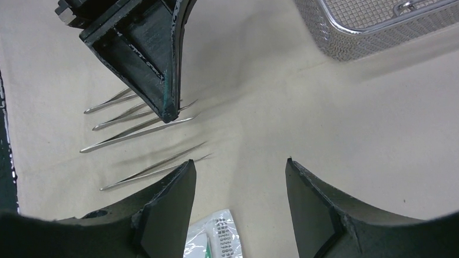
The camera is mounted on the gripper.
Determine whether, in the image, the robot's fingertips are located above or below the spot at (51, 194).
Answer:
above
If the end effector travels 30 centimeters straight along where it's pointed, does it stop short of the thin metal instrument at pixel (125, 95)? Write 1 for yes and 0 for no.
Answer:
0
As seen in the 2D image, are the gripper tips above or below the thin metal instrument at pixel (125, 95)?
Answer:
below
